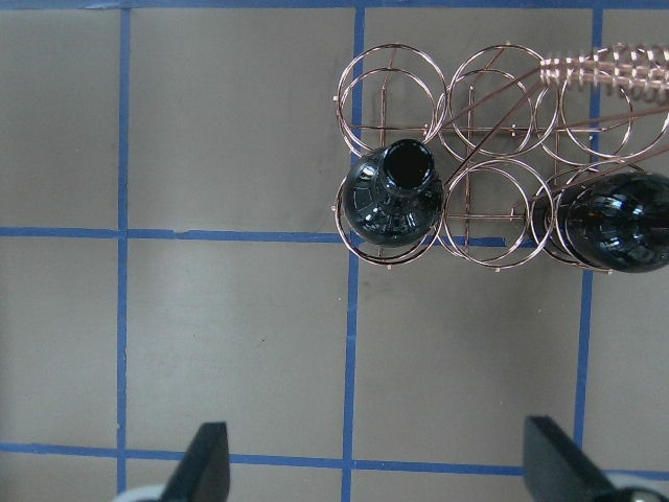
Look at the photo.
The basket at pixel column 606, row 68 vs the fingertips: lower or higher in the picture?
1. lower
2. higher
2
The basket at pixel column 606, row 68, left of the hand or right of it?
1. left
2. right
2
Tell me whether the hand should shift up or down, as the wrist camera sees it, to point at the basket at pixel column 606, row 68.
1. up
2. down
1
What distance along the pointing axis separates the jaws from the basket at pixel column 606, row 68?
2.1 centimetres.
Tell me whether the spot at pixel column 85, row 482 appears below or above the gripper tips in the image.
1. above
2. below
2
